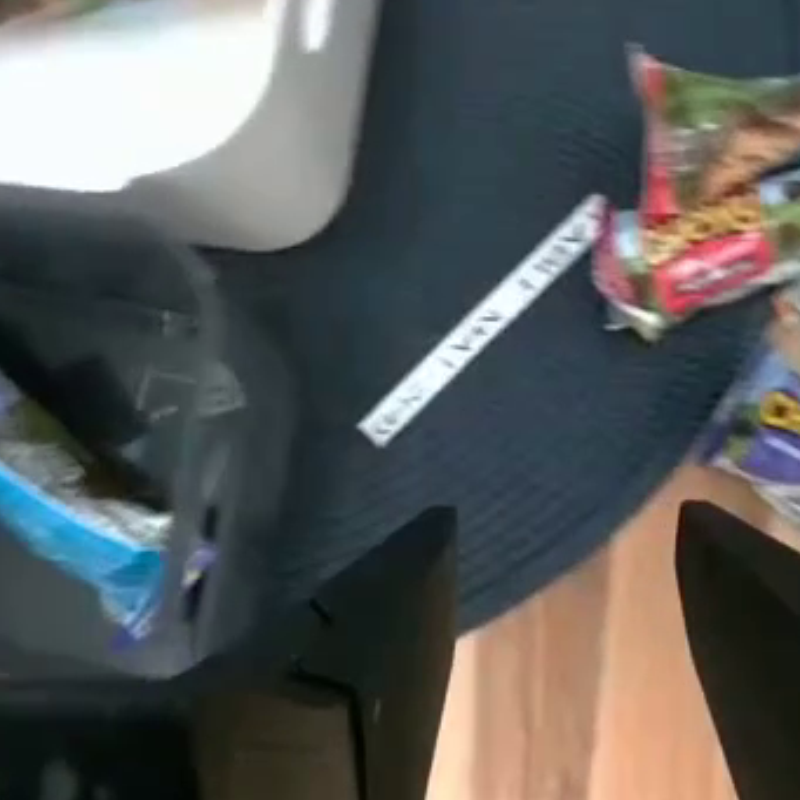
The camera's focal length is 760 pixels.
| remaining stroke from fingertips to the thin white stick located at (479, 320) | 122 millimeters. |
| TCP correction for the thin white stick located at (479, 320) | Left: 17 millimeters / up: 4 millimeters. |
